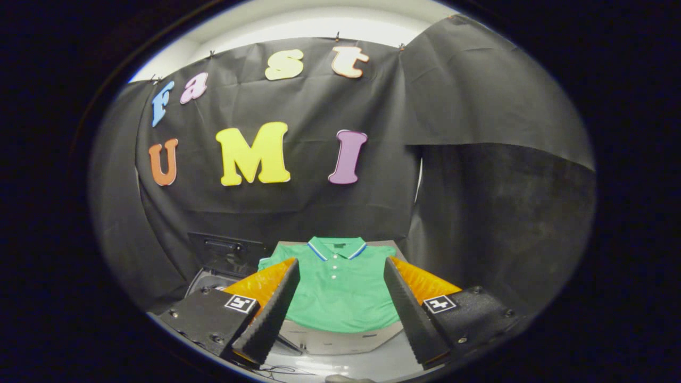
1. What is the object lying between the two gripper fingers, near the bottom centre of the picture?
It is a green polo shirt with a striped collar.
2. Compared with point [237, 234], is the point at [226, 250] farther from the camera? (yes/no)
No.
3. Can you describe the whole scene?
A wide, round fisheye view shows two gripper fingers with orange parts reaching in from the bottom. A garment is laid out between them on a light surface. Behind it, dark sheets hang on the wall with colourful letters attached.
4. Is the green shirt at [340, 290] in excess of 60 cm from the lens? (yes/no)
No.
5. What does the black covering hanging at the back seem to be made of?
It seems to be made of fabric.
